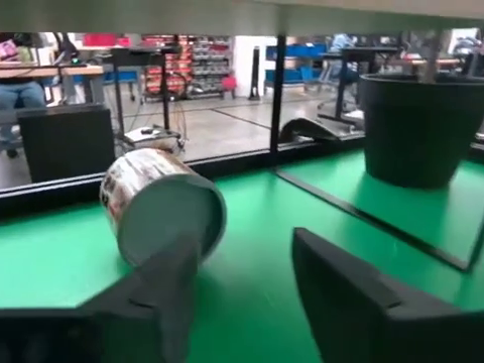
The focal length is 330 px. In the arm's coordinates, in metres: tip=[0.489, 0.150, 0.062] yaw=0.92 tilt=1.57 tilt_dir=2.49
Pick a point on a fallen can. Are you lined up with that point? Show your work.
Fallen can: pixel (160, 205)
Where the gripper would land if lowered straight down: below the picture
Error right in the picture ~ -0.041 m
Error up in the picture ~ 0.070 m
Picture right, in the arm's axes = (cos(yaw), sin(yaw)) = (cos(0.92), sin(0.92)) = (0.606, 0.796)
Picture up, in the arm's axes = (-sin(yaw), cos(yaw)) = (-0.796, 0.606)
Move = error right * picture right + error up * picture up = -0.041 * (0.606, 0.796) + 0.070 * (-0.796, 0.606) = (-0.081, 0.010) m
Target = tip + move = (0.489, 0.150) + (-0.081, 0.010) = (0.408, 0.160) m
Distance to move = sqrt((-0.081)**2 + 0.010**2) = 0.082 m
Lined up (within 0.02 m)? 0.082 >= 0.02, so no
